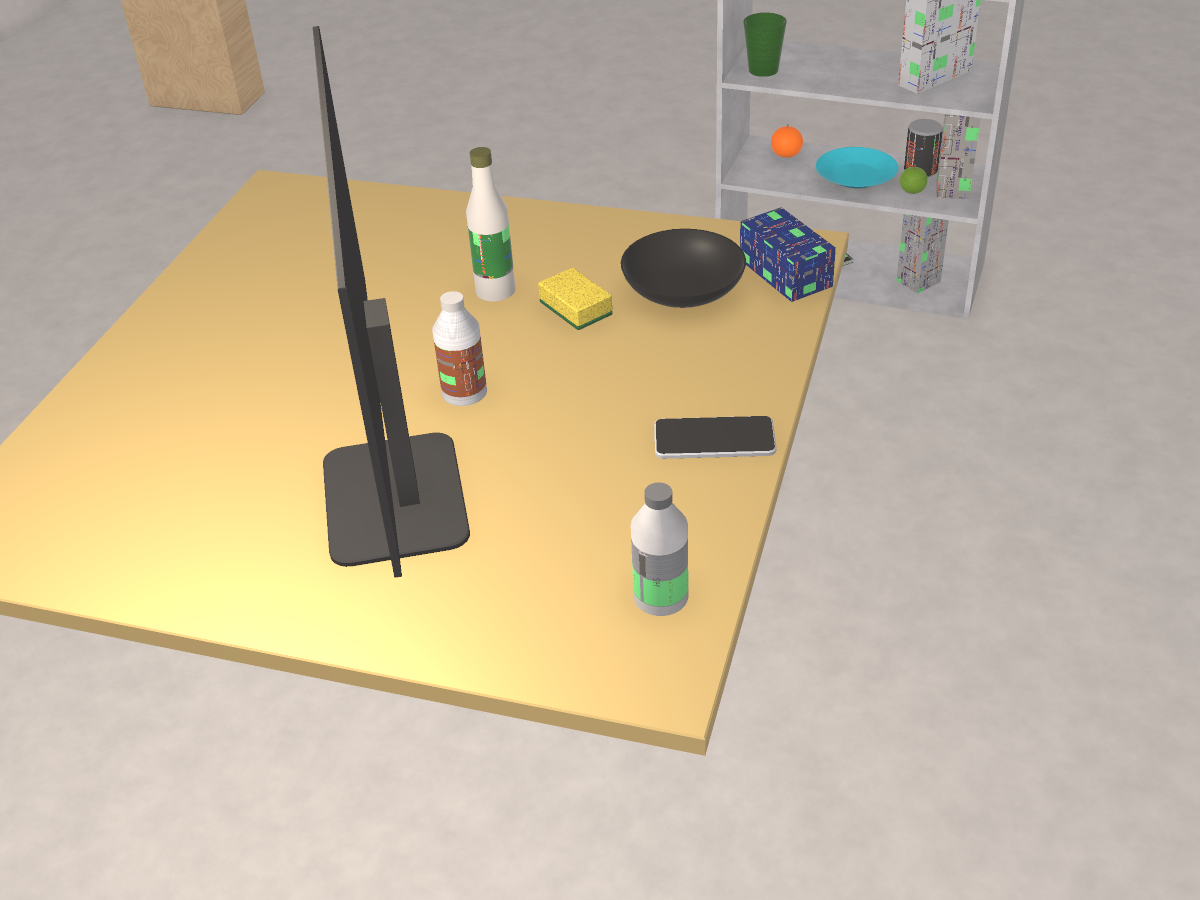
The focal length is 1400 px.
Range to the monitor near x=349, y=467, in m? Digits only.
1.80
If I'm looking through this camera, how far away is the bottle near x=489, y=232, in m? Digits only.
2.02
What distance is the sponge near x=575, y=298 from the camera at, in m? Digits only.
2.03
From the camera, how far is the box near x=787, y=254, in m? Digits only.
2.03
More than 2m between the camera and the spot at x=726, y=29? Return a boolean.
True
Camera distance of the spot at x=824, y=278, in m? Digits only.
2.06
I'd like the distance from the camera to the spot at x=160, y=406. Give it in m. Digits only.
1.93
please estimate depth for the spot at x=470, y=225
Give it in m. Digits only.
2.02
